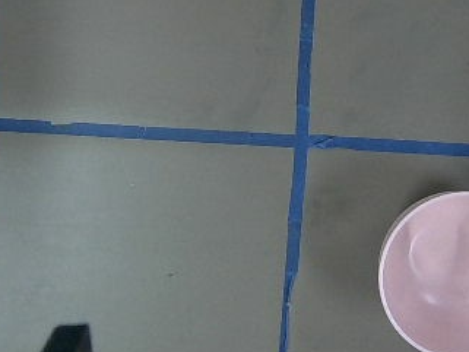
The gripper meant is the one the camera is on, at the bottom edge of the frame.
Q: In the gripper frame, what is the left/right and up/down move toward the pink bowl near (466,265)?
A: Right: 15.5 cm, then down: 11.0 cm.
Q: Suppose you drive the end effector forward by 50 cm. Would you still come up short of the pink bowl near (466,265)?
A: No.
